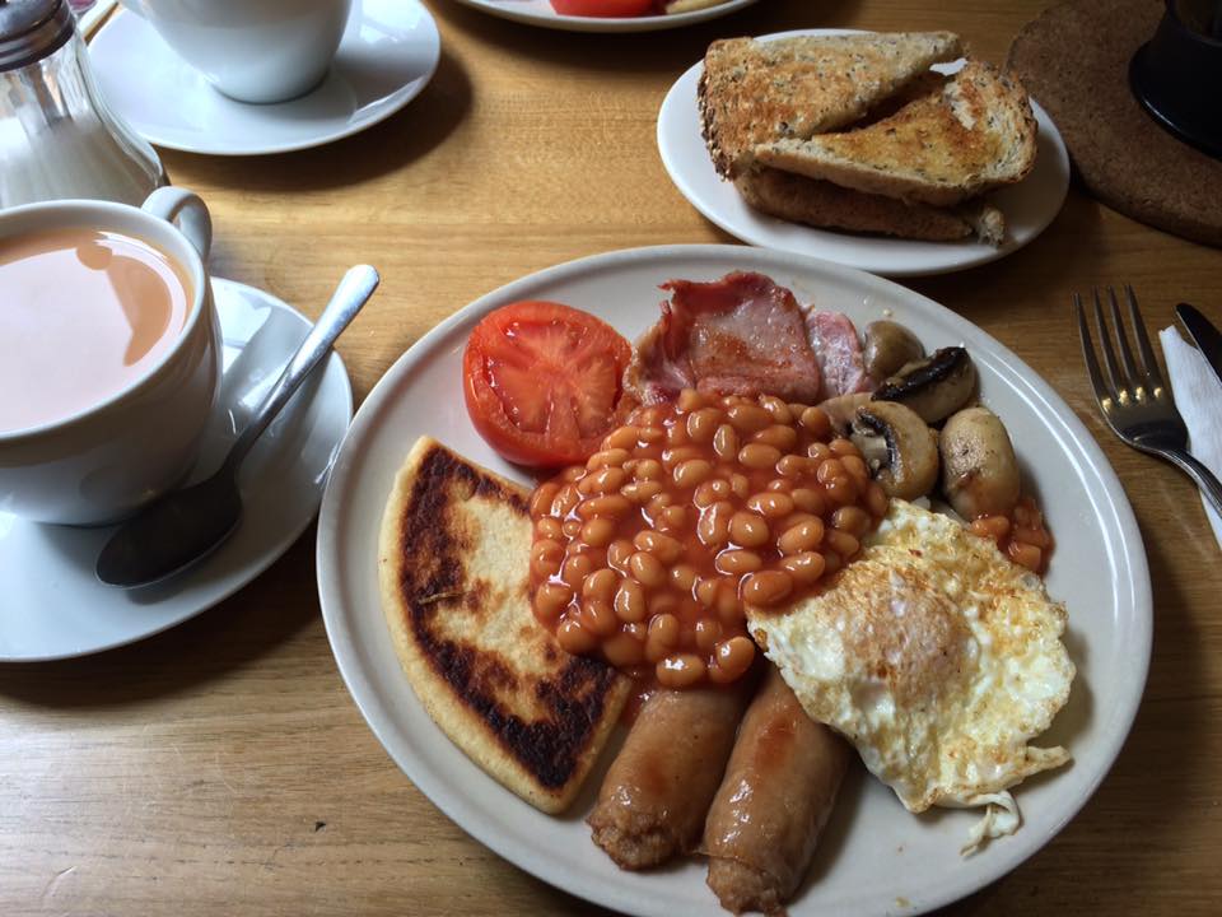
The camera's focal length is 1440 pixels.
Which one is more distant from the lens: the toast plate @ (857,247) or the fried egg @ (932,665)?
The toast plate is deeper.
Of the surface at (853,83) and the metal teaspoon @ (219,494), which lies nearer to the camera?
The metal teaspoon @ (219,494) is nearer the lens.
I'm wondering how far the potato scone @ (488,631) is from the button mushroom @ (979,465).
Straight line: 16.9cm.
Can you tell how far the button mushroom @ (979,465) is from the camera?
Roughly 47.3cm from the viewpoint.
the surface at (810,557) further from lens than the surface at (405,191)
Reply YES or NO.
NO
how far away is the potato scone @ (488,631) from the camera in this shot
Close to 44.5cm.
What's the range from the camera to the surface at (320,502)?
46.7cm.
